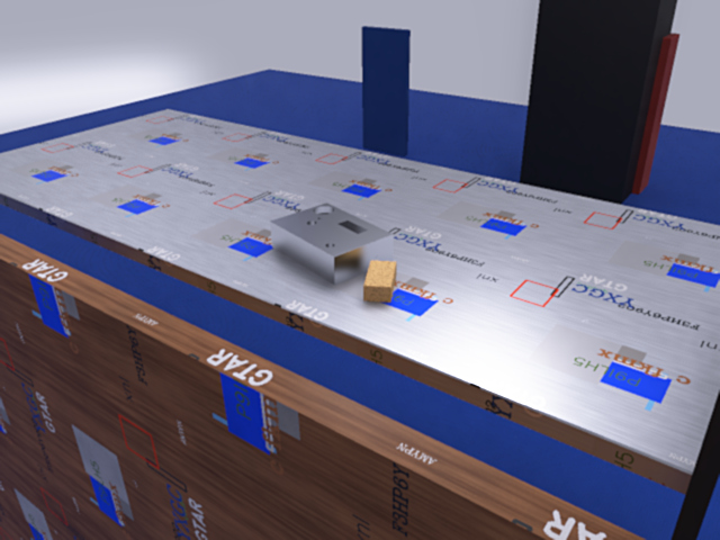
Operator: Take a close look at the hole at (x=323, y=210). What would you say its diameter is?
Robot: about 34 millimeters
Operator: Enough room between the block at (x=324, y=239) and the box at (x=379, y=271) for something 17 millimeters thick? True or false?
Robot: false
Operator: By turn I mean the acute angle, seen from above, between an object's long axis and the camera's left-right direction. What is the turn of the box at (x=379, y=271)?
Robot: about 82 deg
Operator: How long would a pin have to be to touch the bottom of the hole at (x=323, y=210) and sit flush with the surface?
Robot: about 12 millimeters
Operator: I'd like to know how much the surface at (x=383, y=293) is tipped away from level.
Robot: about 89 deg
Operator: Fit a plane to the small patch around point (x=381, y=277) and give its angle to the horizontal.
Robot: about 0 deg
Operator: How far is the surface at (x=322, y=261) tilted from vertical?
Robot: about 0 deg
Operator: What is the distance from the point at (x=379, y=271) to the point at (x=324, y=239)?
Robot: about 105 millimeters
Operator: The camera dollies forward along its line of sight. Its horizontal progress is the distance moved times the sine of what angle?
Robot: about 62 deg
